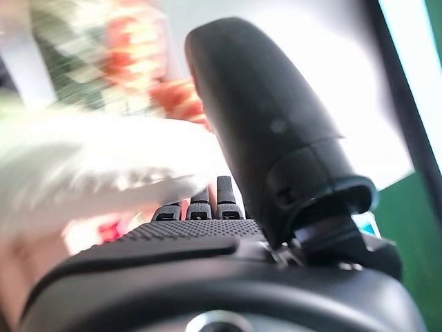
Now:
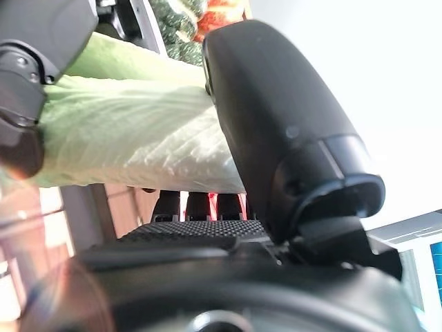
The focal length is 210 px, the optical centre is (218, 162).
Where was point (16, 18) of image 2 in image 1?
out of view
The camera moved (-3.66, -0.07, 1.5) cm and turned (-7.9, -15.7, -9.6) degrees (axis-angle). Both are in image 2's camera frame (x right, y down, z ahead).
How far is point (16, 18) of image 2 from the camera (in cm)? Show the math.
Match in image 1: out of view, so can't triangulate
Depth by eye ≈ 9.3 cm
